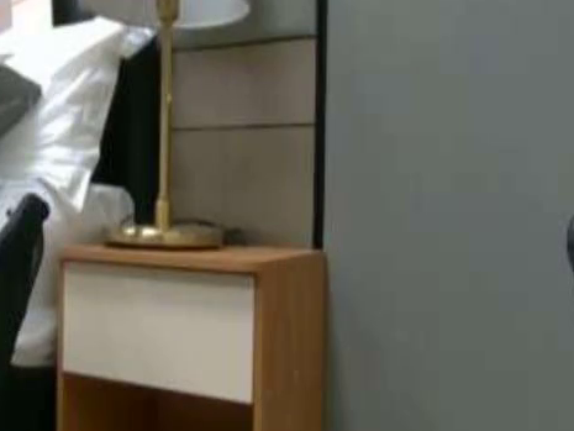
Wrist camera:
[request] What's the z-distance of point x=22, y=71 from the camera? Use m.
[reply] around 1.120 meters
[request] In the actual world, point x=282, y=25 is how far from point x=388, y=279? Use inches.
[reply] around 16.4 inches
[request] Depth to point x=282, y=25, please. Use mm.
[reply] around 1171 millimeters
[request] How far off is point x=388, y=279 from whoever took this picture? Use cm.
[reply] around 109.7 centimeters
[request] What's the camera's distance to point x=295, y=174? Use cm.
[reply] around 116.8 centimeters
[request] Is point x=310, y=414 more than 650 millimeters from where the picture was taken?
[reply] yes
